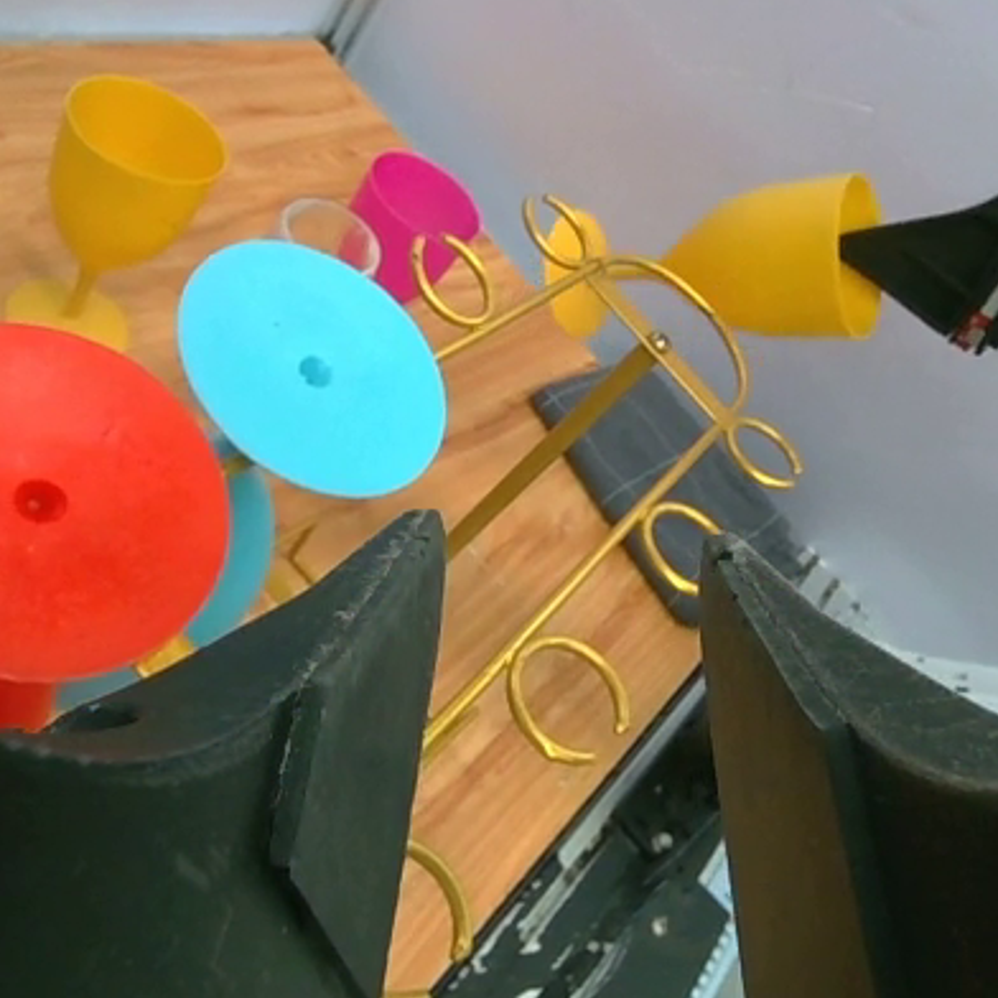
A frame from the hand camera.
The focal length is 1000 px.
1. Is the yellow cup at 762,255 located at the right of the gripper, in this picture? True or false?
True
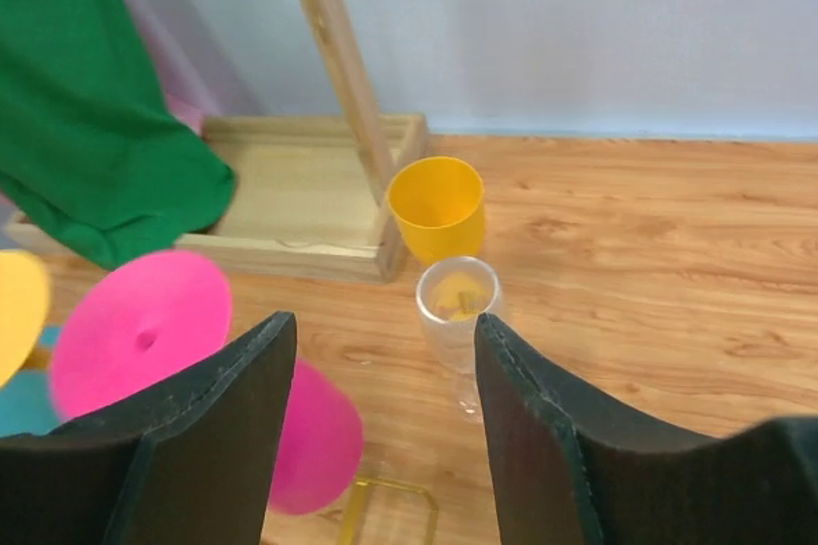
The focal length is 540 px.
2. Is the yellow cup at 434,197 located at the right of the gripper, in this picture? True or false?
True
